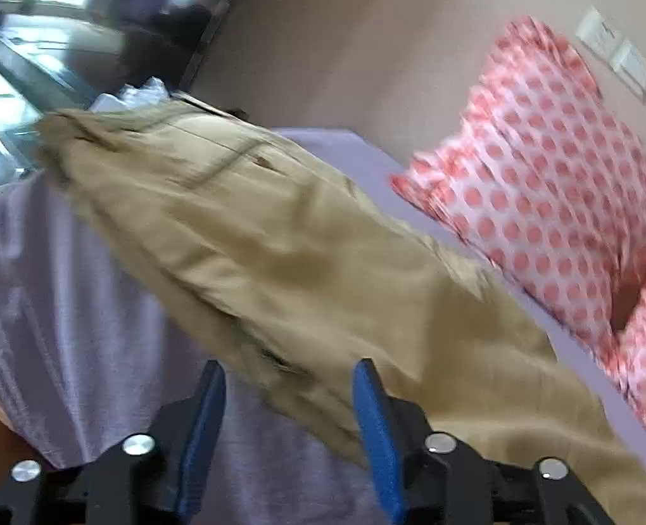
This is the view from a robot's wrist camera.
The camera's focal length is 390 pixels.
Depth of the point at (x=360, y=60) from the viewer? 679 millimeters
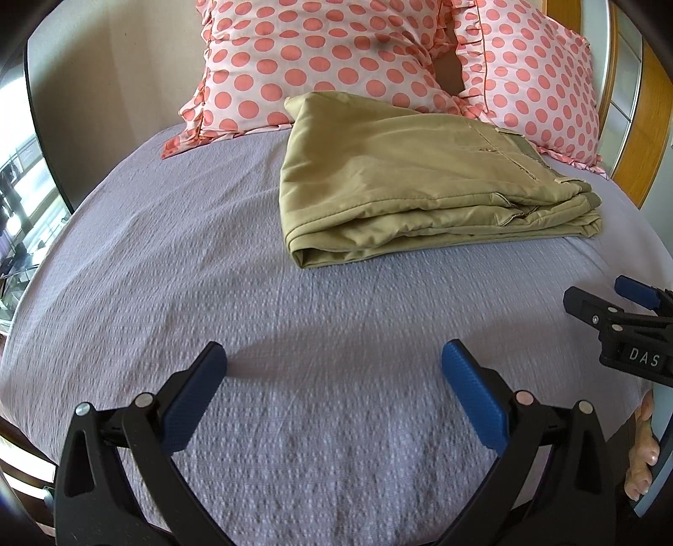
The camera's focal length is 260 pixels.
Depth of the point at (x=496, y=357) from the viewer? 109 millimeters
